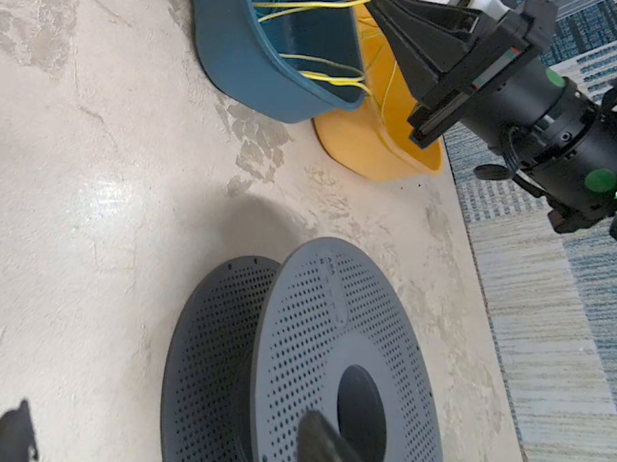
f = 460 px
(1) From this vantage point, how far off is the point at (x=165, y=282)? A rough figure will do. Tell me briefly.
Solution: 27 centimeters or so.
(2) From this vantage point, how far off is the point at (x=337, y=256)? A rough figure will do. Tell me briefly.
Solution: 32 centimeters or so.
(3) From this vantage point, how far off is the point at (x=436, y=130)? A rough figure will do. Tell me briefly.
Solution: 37 centimeters or so.
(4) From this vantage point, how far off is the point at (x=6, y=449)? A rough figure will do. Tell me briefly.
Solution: 7 centimeters or so.
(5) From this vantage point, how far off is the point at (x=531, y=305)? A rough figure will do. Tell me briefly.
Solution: 81 centimeters or so.
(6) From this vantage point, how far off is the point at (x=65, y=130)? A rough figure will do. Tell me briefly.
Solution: 23 centimeters or so.
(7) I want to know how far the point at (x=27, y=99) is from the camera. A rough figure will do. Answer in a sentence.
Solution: It's roughly 21 centimeters from the lens.
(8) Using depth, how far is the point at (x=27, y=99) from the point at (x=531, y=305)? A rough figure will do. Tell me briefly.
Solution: Close to 77 centimeters.
